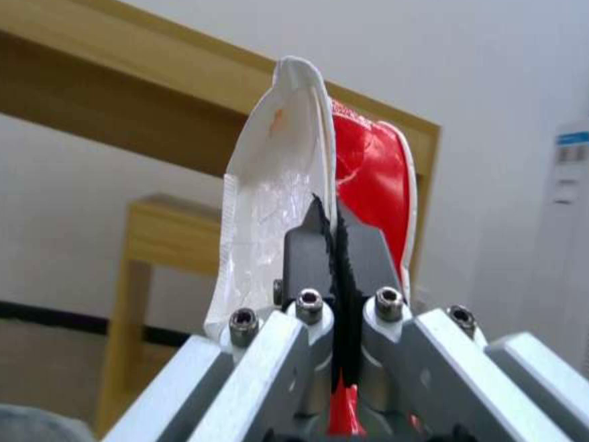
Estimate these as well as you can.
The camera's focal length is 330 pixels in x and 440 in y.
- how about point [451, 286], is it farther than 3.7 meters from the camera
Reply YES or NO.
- NO
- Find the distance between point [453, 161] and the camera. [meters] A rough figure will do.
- 1.6 meters
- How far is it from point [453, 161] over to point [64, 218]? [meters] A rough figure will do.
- 1.7 meters
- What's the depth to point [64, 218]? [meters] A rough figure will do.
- 1.2 meters
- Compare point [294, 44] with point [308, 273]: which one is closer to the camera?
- point [308, 273]
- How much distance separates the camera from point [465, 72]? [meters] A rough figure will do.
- 1.5 meters
